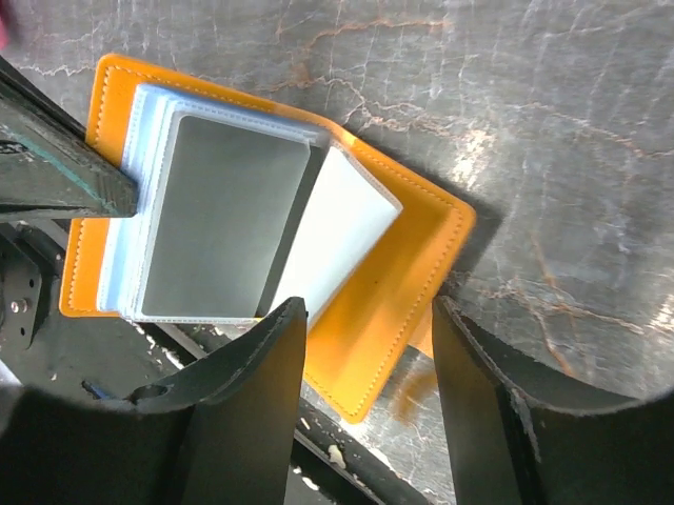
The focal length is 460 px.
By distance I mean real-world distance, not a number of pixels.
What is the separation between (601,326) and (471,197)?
0.207ft

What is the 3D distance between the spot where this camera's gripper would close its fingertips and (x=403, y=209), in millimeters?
42

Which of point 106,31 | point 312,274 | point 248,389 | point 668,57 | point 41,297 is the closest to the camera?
point 248,389

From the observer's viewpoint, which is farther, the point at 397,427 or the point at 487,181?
the point at 397,427

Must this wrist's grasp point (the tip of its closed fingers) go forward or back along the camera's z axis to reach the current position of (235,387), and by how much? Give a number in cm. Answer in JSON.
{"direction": "back", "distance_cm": 7.1}

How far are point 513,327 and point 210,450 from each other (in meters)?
0.128

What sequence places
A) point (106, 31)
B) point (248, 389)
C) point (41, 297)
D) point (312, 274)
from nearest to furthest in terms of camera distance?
point (248, 389), point (312, 274), point (106, 31), point (41, 297)

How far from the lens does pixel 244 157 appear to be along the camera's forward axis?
166mm

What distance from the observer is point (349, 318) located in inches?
7.49

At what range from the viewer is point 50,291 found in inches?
12.88

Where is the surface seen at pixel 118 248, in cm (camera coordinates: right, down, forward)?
(-7.9, -0.1, 17.2)

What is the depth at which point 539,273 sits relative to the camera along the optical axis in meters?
0.155

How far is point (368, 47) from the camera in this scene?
7.22 inches

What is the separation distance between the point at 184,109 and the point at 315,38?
3.02 inches

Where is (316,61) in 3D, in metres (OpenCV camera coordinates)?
(-0.008, -0.082, 0.197)

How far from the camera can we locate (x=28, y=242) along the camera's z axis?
13.35 inches

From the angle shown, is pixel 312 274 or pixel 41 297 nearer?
pixel 312 274

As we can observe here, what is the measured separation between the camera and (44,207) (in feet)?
0.511

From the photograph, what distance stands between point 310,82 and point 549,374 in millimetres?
161

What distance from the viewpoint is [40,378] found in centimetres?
33.6

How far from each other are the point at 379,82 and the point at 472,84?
3.8cm

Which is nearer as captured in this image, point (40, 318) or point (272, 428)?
point (272, 428)

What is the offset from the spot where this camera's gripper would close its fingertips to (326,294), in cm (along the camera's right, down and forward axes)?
(-1.4, -0.1, 3.3)

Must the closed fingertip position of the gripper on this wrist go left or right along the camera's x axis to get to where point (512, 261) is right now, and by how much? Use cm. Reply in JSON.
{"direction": "right", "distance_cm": 5.3}

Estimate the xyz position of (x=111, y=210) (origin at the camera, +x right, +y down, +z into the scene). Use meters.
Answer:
(-0.075, -0.014, 0.157)

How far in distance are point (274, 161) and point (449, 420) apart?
10.9cm

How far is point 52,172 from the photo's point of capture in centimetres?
15.0
